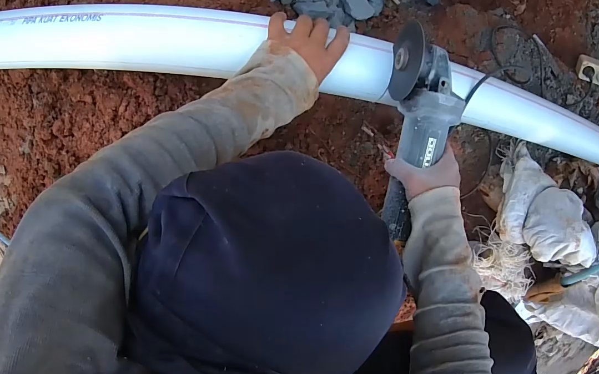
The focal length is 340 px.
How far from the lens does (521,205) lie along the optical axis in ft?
1.783

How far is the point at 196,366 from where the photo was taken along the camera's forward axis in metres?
0.155

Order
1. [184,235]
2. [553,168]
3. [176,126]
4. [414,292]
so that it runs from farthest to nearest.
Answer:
1. [553,168]
2. [414,292]
3. [176,126]
4. [184,235]

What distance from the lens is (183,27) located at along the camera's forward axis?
1.163ft

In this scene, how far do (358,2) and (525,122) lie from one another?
0.433 meters

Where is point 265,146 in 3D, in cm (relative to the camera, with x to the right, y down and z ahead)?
(-6.1, -7.4, 61.8)

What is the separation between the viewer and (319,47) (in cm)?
37.1

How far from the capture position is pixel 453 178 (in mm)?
399

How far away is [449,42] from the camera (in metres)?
0.632

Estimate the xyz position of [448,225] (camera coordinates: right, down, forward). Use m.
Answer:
(0.167, 0.044, 0.359)

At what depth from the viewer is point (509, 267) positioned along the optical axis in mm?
666

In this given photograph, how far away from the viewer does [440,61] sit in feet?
1.184

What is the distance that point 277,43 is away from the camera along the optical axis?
35.6 cm

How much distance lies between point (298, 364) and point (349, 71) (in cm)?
38.1

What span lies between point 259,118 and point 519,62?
0.597 meters

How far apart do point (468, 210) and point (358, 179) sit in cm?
30.2

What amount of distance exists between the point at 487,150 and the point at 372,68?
385 millimetres

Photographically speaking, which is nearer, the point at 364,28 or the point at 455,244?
the point at 455,244

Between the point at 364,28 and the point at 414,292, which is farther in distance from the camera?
the point at 364,28

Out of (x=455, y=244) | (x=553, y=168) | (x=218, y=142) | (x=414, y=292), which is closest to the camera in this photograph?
(x=218, y=142)

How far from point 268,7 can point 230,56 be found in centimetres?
29.4

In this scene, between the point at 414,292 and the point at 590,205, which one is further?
the point at 590,205

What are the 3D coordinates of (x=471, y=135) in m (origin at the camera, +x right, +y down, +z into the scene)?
(0.361, -0.108, 0.650)
